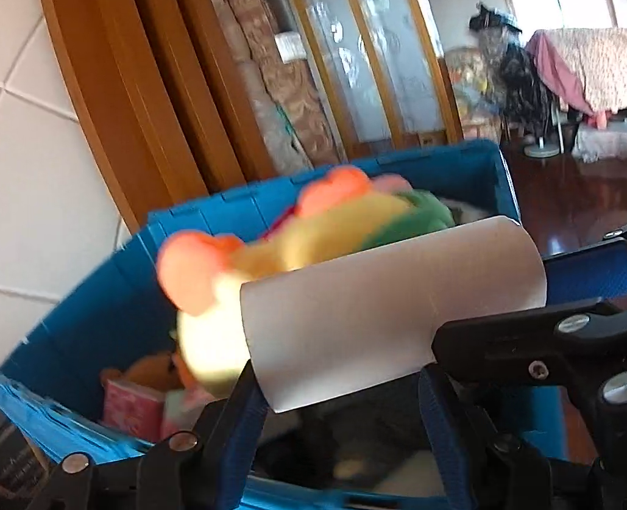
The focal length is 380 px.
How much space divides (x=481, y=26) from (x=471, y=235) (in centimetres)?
360.6

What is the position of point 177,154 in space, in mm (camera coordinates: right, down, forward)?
(-321, -237, 820)

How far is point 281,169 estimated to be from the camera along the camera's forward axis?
1.127m

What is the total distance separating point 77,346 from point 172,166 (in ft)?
1.601

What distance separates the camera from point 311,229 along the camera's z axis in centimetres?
18.7

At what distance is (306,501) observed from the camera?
10.7 cm

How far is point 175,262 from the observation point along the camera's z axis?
17.1 cm

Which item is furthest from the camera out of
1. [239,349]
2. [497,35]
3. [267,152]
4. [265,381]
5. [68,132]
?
[497,35]

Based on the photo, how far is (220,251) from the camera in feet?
0.556

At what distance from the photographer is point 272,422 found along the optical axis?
244mm

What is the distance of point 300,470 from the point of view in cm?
23.2

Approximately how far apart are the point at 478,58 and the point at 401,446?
140.98 inches

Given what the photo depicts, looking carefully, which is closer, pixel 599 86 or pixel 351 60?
pixel 351 60

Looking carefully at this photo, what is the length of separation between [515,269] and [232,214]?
463mm

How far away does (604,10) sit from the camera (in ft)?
7.230

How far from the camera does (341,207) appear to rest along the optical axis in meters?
0.190

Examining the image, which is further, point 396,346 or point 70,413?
point 70,413

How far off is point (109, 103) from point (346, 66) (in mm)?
930

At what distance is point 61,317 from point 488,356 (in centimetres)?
54.7

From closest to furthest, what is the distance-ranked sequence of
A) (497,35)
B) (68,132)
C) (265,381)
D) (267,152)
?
(265,381) < (68,132) < (267,152) < (497,35)

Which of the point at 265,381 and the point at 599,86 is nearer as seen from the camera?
the point at 265,381

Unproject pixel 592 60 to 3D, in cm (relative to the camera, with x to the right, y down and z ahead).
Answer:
(217.0, -160.4, 206.5)

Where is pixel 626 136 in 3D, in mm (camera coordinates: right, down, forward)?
(2676, -1079, 2285)
